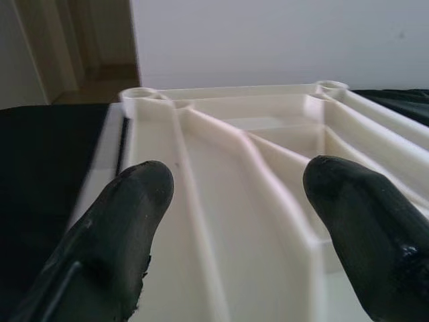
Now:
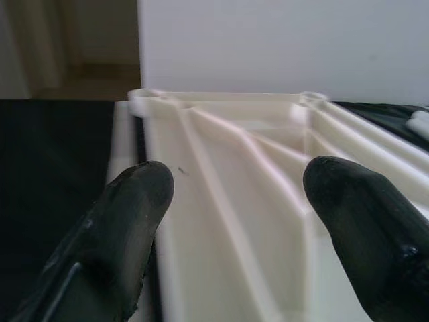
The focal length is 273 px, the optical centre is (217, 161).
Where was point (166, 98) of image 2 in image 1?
[160, 97]
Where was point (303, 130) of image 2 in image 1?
[317, 127]
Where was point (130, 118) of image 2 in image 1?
[120, 122]
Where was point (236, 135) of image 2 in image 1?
[235, 137]
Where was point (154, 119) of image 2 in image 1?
[144, 122]
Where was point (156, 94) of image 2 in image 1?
[149, 93]
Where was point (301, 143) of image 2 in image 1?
[313, 142]
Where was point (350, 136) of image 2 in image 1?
[374, 131]
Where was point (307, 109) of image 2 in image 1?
[323, 101]
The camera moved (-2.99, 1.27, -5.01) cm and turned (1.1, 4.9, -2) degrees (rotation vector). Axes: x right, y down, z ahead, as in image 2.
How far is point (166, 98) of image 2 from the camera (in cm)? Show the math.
Same point in image 1: (160, 97)
Lens distortion: small
With the camera's turn undone = (160, 97) rotated by (-1.1, -4.9, 2) degrees = (138, 99)
Shift in x = 138 - 166 = -28 px
Pixels from centre = 138 - 217 = -79 px
Depth = (focal length * move right - pixels from centre * move ahead) / shift = (273 * (-2.99) - (-79) * (-5.01)) / (-28) = (-816.27 - 395.79) / (-28) = -1212.06 / (-28) = 43.3 cm
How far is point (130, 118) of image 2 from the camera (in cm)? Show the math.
Same point in image 1: (120, 122)
Lens distortion: small
With the camera's turn undone = (120, 122) rotated by (-1.1, -4.9, 2) degrees = (95, 122)
Shift in x = 95 - 130 = -35 px
Pixels from centre = 95 - 217 = -122 px
Depth = (focal length * move right - pixels from centre * move ahead) / shift = (273 * (-2.99) - (-122) * (-5.01)) / (-35) = (-816.27 - 611.22) / (-35) = -1427.49 / (-35) = 40.8 cm
